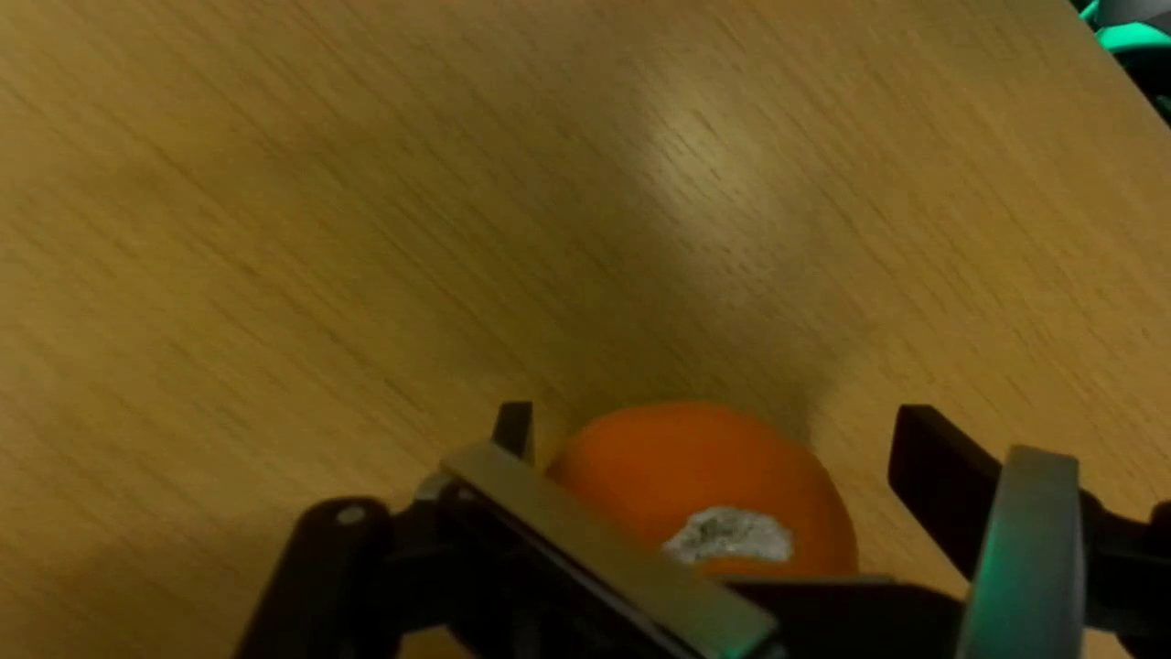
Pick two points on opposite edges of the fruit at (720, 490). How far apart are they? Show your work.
Actual span ≈ 6.2 cm
Edges: (581, 429), (857, 551)
Span in pixels = √((857 − 581)² + (551 − 429)²) = 302 px
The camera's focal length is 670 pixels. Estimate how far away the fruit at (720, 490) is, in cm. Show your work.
Distance from the camera = focal length × actual span ÷ span in pixels = 670 × 6.2 ÷ 302 = 13.8 cm
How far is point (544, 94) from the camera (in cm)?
16.8
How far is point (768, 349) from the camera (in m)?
0.18
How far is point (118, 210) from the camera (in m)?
0.16
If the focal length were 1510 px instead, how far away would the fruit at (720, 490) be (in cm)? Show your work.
Distance from the camera = focal length × actual span ÷ span in pixels = 1510 × 6.2 ÷ 302 = 31.0 cm
